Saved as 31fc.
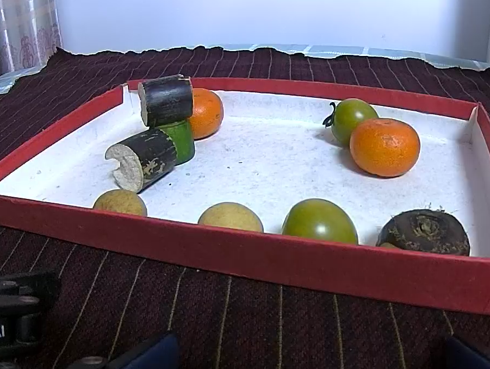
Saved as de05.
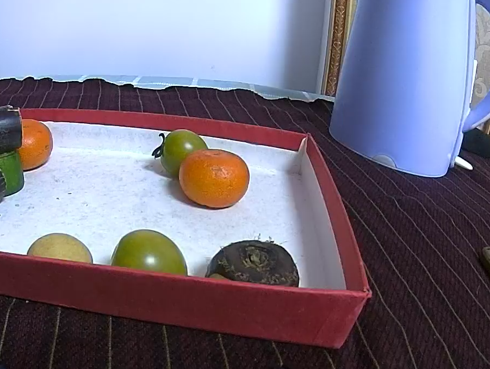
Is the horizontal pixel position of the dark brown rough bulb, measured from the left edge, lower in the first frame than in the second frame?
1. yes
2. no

2. no

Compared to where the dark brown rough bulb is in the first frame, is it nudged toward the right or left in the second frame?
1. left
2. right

1. left

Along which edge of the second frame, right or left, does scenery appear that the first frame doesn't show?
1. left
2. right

2. right

